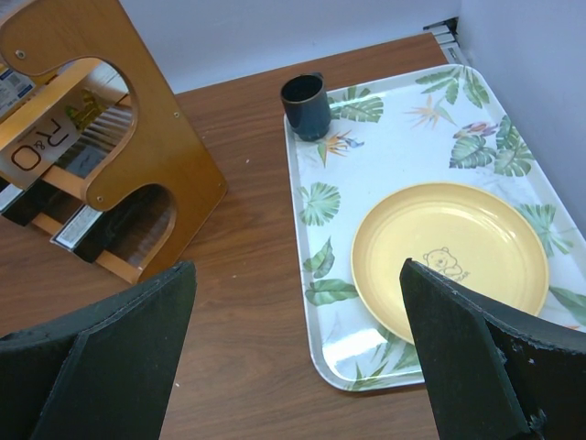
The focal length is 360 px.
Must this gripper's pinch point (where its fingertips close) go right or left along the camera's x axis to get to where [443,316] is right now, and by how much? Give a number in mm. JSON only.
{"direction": "right", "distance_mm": 44}

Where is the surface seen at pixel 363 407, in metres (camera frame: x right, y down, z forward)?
(0.063, 0.180, 0.355)

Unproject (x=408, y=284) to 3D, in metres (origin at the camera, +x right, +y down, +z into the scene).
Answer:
(0.042, 0.023, 0.140)

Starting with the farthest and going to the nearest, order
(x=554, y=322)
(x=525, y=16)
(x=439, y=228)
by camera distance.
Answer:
(x=525, y=16) → (x=439, y=228) → (x=554, y=322)

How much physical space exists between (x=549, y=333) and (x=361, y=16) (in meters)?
0.710

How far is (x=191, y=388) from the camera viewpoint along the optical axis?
39.9 cm

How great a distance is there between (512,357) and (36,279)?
632mm

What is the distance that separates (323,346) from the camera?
0.390 metres

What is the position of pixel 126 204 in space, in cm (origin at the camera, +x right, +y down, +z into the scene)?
(-24.8, -3.0, 51.1)

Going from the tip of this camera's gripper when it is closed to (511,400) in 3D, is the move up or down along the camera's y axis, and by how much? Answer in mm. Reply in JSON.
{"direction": "down", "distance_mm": 17}

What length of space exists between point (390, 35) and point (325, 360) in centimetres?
61.0

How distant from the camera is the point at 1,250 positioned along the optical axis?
57.3cm

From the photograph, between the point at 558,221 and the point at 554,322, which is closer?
the point at 554,322

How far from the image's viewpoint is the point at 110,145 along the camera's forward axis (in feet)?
1.366

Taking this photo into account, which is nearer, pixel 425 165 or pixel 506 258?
pixel 506 258

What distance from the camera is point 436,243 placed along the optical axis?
41.8cm

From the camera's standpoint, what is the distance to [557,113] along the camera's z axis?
0.431m

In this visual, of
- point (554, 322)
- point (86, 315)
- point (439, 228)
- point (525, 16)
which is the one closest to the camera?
point (86, 315)

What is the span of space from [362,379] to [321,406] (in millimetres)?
49

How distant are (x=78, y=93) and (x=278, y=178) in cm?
26.5

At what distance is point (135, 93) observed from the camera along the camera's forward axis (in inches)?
14.08

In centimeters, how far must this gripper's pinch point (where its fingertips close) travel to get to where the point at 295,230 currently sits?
32.9

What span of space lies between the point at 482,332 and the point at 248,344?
0.362m

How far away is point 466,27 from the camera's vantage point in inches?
25.30

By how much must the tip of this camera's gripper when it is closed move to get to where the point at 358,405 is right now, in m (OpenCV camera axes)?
(0.059, 0.161, 0.207)

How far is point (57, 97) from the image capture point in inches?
14.92

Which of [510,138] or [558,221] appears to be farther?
[510,138]
